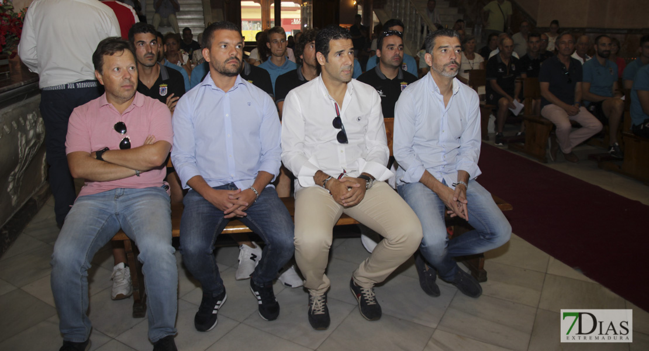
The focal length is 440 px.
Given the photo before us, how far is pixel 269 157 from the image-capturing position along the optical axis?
8.39 feet

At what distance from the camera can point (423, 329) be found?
2340 millimetres

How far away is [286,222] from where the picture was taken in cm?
233

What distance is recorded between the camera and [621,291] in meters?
2.67

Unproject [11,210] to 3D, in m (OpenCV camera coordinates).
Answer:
(-2.38, 0.27, 3.38)

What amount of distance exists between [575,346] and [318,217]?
4.69ft

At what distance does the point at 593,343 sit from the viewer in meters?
2.23

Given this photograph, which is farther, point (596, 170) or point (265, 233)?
point (596, 170)

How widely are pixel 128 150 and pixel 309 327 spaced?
4.31ft

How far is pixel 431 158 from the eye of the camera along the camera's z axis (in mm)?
2699

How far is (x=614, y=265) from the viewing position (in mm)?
2969

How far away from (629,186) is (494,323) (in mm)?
3097

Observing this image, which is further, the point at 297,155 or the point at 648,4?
the point at 648,4

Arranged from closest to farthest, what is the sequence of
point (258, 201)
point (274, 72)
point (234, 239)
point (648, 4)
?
1. point (258, 201)
2. point (234, 239)
3. point (274, 72)
4. point (648, 4)

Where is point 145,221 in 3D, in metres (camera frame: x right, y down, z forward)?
(-0.88, 0.22, 2.17)

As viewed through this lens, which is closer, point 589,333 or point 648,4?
point 589,333

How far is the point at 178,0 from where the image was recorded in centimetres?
1048

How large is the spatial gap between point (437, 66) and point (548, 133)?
3.25 m

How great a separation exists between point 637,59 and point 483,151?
2165 mm

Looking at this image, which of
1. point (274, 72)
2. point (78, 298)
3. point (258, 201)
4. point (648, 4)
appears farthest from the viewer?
point (648, 4)

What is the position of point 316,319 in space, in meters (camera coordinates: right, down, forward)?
(-0.04, 0.76, 2.34)

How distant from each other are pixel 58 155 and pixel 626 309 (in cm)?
359

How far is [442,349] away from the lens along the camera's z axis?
2.18 m
